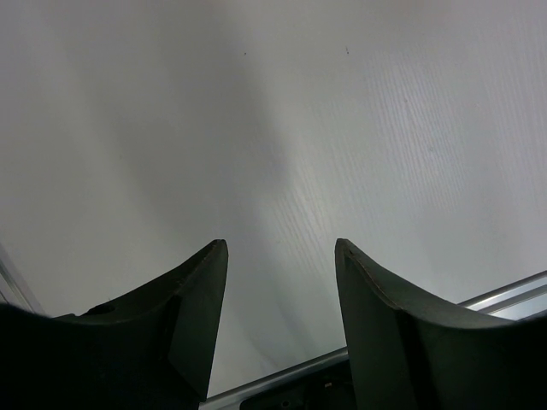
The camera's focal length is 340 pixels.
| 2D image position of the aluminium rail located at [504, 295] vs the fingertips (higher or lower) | lower |
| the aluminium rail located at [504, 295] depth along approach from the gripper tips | 7.1cm |
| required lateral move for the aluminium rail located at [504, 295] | right |
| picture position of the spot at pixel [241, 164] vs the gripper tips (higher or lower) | higher |
